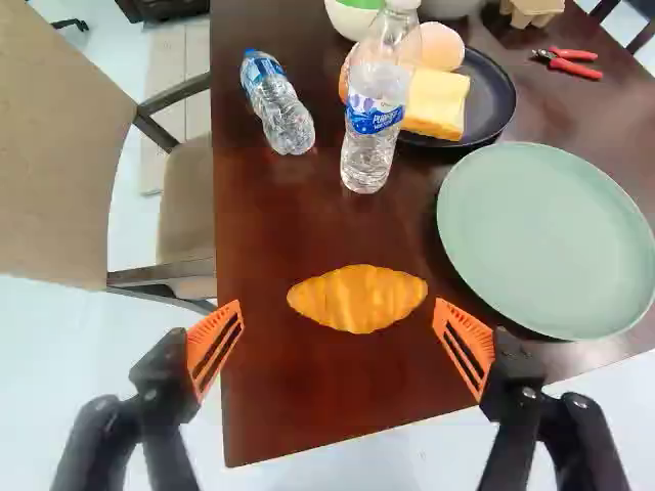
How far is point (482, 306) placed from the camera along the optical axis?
265mm

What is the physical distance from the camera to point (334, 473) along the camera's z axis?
0.784m

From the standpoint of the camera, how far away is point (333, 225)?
30.4cm

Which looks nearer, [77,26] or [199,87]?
[199,87]

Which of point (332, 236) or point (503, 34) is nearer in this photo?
point (332, 236)

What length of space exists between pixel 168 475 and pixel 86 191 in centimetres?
54.6

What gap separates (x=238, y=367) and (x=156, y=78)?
1.985 m

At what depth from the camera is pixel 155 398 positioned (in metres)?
0.103

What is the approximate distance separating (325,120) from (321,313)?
292mm

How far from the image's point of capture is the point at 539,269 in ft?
0.902

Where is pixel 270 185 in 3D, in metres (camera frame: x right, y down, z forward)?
(-0.089, -0.091, 0.325)

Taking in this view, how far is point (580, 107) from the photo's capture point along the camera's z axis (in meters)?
0.379

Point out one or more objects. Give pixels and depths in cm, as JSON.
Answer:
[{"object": "dark plate", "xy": [496, 97], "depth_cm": 37.9}, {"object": "green plate", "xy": [548, 235], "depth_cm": 29.1}, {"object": "croissant", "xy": [358, 299], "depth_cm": 22.7}, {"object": "upright bottle", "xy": [368, 153], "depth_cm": 25.9}]

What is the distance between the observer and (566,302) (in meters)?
0.260

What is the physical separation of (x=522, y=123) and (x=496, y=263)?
0.250m

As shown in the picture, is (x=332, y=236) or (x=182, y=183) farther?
(x=182, y=183)

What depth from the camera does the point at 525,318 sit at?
0.816ft

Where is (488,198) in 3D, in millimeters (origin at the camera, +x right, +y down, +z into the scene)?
(191, -70, 308)
